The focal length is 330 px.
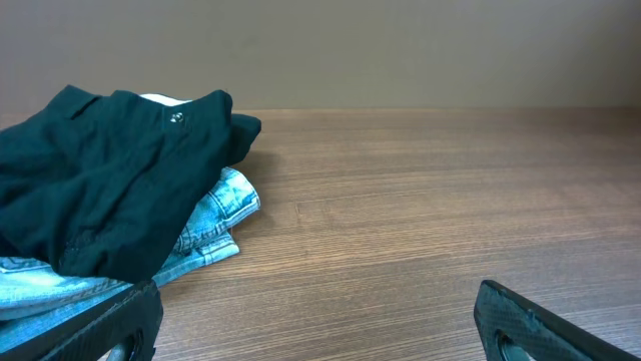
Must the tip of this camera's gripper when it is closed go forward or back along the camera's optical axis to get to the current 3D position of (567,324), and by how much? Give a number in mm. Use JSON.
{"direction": "back", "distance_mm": 28}

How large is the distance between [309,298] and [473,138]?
0.437 metres

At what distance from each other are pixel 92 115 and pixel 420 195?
0.377 m

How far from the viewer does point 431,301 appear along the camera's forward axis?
0.291 metres

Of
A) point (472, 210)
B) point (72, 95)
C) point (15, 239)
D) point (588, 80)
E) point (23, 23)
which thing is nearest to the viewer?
point (15, 239)

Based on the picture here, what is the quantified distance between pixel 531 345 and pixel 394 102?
621 millimetres

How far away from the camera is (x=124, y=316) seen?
0.254 feet

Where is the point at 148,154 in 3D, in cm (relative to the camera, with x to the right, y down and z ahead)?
(-15.5, -2.4, 29.0)

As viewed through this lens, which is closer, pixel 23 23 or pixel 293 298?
pixel 293 298

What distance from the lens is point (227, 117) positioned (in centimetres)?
33.9

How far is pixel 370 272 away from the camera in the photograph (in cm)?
31.2

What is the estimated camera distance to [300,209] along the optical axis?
0.380 metres

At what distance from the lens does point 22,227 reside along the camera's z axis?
232 millimetres

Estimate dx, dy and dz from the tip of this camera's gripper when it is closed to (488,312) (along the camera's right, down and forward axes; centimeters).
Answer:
(4.7, 0.2, -0.7)

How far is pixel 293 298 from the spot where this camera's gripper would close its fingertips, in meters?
0.200

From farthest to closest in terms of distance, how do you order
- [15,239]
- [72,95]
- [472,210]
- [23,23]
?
[23,23] → [472,210] → [72,95] → [15,239]

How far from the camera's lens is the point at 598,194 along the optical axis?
1.514 ft

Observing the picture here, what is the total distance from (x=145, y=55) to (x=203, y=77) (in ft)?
0.299

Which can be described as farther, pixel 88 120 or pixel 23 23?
pixel 23 23

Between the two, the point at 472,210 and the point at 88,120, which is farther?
the point at 472,210

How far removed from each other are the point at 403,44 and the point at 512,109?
313 mm

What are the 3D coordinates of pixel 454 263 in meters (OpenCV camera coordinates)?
(0.136, 0.083, 0.331)

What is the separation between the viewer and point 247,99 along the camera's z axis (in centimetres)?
58.6

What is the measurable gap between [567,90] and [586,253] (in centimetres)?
53.2

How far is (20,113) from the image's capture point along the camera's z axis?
0.511 metres

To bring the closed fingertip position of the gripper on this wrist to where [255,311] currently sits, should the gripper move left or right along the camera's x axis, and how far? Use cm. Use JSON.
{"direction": "left", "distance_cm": 5.3}

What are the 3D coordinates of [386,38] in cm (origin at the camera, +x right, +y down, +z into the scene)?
(11.5, -25.3, 57.5)
